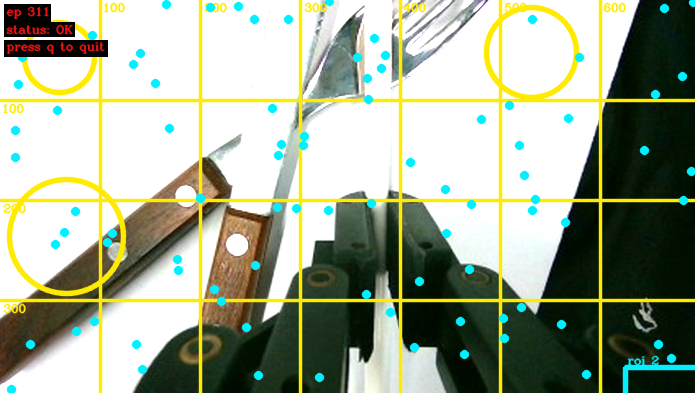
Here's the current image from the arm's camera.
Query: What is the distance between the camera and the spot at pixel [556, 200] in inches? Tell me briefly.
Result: Looks like 4.3 inches.
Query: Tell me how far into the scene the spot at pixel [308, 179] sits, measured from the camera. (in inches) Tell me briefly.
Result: 4.3 inches.
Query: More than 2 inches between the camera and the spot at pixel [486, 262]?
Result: Yes
